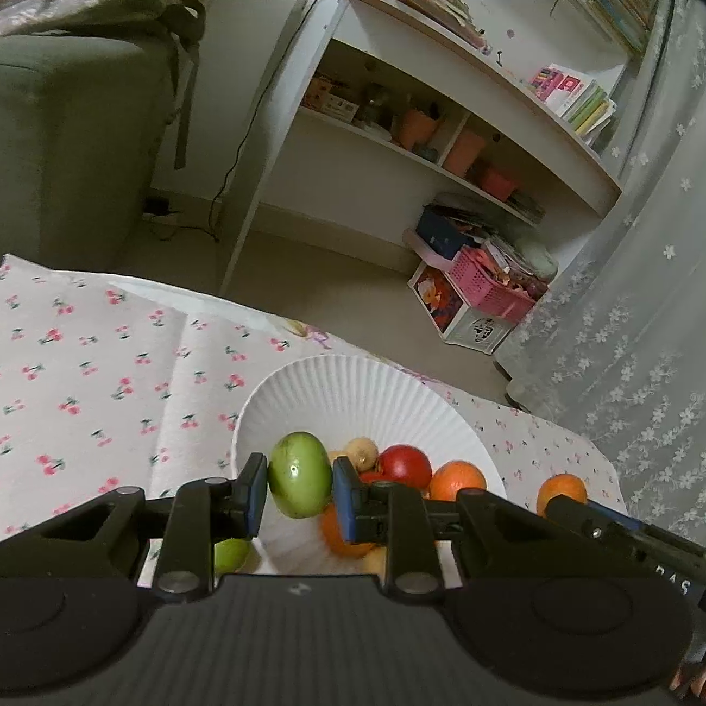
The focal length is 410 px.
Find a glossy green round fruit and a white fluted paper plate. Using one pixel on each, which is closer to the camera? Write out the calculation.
Glossy green round fruit: at (300, 471), depth ≈ 15.0 cm
White fluted paper plate: at (339, 398), depth ≈ 30.0 cm
Compare the depths: 15.0 < 30.0
Answer: glossy green round fruit
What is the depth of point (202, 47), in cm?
76.3
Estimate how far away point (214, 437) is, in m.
0.265
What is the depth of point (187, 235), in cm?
105.4
